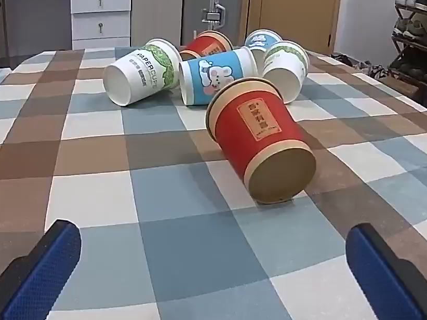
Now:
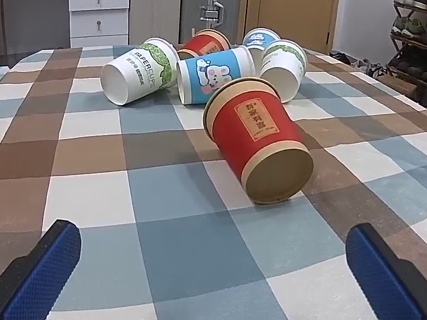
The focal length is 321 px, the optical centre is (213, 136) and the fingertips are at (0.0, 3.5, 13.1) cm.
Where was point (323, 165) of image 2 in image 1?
[326, 166]
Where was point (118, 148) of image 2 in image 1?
[121, 149]
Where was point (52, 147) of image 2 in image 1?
[55, 147]
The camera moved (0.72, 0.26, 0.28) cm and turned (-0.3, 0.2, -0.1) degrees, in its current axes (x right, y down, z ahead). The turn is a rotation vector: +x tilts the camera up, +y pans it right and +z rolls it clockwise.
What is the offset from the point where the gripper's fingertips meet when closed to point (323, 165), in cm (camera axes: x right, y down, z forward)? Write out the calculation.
Same point in image 1: (326, 166)
Lens distortion: small
Corrected for the turn = (326, 166) rotated by (0.3, -0.2, 0.1) degrees = (325, 164)
Shift in x = 325 − 323 = 2 px, too small to triangulate
Depth ≈ 33.5 cm
Right of the camera ≈ 12.1 cm
Down from the camera ≈ 3.2 cm
From the fingertips = (right, down, depth) − fingertips = (12.1, 3.2, 33.5) − (0.0, 3.5, 13.1) = (12.1, -0.3, 20.4) cm
If I closed now, would that point be between the fingertips? no
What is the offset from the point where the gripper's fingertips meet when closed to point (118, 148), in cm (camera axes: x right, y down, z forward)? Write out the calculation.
Same point in image 1: (121, 149)
Lens distortion: small
Corrected for the turn = (121, 149) rotated by (0.3, -0.2, 0.1) degrees = (120, 147)
Shift in x = 120 − 118 = 2 px, too small to triangulate
Depth ≈ 33.7 cm
Right of the camera ≈ -10.3 cm
Down from the camera ≈ 1.3 cm
From the fingertips = (right, down, depth) − fingertips = (-10.3, 1.3, 33.7) − (0.0, 3.5, 13.1) = (-10.3, -2.2, 20.6) cm
If I closed now, would that point be between the fingertips? no
